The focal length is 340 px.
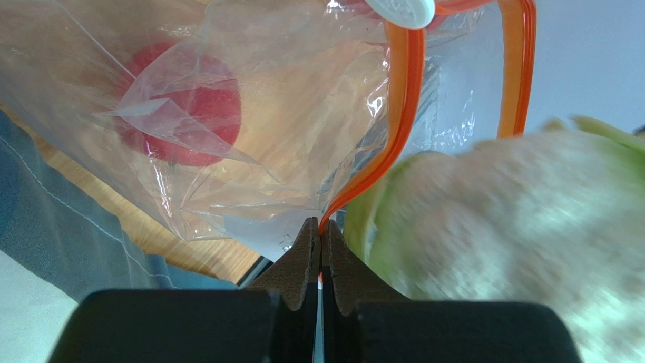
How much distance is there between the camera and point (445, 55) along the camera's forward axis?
677 millimetres

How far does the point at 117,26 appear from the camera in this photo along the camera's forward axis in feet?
0.747

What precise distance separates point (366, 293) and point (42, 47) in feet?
0.780

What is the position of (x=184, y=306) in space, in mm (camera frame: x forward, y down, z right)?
(32, 12, -13)

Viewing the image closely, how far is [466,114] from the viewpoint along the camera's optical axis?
74.4 centimetres

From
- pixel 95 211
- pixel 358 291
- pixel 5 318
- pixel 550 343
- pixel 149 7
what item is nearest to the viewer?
pixel 550 343

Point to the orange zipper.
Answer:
[401,109]

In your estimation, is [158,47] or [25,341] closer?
[25,341]

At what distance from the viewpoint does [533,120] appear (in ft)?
2.139

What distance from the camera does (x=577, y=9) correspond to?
0.501 meters

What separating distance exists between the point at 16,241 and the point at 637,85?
73.4 centimetres

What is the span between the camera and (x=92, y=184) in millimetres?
242

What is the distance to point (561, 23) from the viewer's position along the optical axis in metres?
0.523

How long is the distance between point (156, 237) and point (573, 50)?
647 millimetres

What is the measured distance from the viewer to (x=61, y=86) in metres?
0.211

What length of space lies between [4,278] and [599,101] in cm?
74.4

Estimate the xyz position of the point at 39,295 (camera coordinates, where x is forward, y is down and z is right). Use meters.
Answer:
(0.122, 0.041, -0.102)

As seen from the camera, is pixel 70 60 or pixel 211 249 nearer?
pixel 70 60
